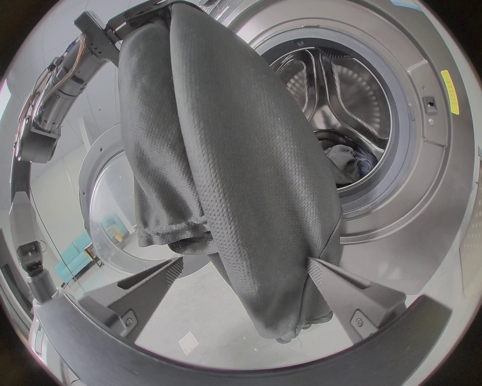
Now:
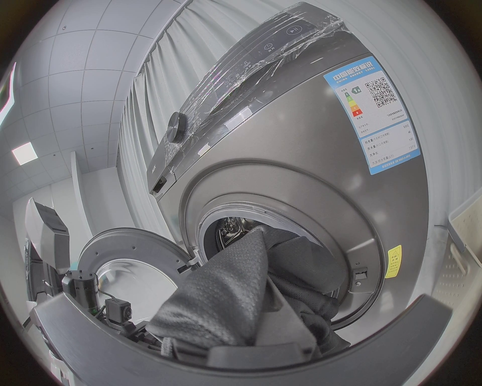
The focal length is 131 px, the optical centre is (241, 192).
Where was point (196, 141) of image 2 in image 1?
out of view
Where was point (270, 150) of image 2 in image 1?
out of view
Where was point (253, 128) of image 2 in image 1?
out of view
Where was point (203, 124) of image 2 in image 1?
out of view
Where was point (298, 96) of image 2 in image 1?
out of view
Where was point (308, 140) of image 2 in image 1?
out of view
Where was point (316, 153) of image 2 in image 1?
out of view
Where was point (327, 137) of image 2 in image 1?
out of view
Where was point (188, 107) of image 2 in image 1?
out of view
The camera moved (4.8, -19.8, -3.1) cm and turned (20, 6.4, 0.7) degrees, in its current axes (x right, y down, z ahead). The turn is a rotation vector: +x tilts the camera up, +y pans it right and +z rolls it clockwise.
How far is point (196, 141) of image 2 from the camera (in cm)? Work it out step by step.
In image 1: out of view, so can't triangulate
Depth by eye ≈ 20.3 cm
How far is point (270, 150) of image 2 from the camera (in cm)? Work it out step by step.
In image 1: out of view, so can't triangulate
Depth by eye ≈ 14.7 cm
